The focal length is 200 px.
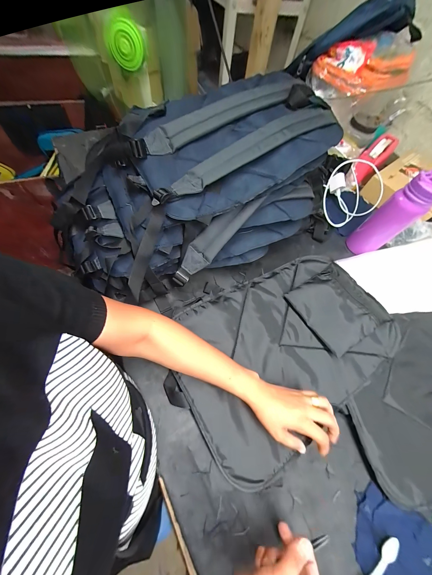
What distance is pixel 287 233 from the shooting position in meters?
0.476

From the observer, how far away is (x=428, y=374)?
1.388 ft

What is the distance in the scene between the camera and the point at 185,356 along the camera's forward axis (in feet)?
0.997

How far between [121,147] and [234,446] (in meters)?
0.588

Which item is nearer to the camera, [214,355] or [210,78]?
[214,355]

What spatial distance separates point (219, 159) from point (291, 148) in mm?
150

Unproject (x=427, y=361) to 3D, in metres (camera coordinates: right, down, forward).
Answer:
(0.458, 0.161, 0.432)

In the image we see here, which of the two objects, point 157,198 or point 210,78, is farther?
point 210,78

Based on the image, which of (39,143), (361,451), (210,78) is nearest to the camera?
(361,451)

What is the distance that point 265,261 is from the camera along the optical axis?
536mm

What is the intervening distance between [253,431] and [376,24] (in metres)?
1.079

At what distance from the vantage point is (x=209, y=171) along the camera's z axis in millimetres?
373

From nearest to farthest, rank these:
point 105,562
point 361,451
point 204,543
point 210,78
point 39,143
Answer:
point 105,562 → point 204,543 → point 361,451 → point 39,143 → point 210,78

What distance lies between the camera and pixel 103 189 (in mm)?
452

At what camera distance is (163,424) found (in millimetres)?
355

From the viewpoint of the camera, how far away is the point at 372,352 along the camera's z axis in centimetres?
39.9

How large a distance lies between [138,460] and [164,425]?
0.106m

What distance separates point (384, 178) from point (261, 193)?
20.89 inches

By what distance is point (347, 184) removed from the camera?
0.678 metres

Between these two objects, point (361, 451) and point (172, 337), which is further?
point (361, 451)

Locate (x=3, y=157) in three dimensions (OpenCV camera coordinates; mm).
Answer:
(-1180, -722, 1113)

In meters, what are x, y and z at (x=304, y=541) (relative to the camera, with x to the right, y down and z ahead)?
(0.112, 0.321, 0.253)

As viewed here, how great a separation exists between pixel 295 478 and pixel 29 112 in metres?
1.763
